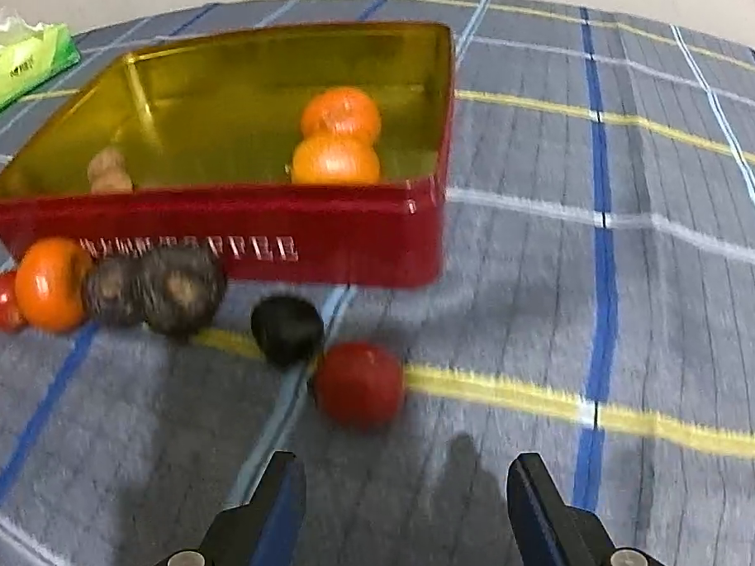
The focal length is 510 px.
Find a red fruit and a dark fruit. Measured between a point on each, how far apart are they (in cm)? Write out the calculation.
Red fruit: at (359, 379), depth: about 15.5 cm
Dark fruit: at (286, 327), depth: about 17.1 cm
Offset in the image plane: about 3.1 cm
Depth offset = 17.1 - 15.5 = 1.6 cm
Total distance = sqrt(offset in the image plane^2 + depth offset^2) = sqrt(3.1^2 + 1.6^2) = 3.5 cm
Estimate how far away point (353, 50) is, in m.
0.287
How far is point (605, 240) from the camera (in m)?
0.220
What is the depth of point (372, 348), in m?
0.161
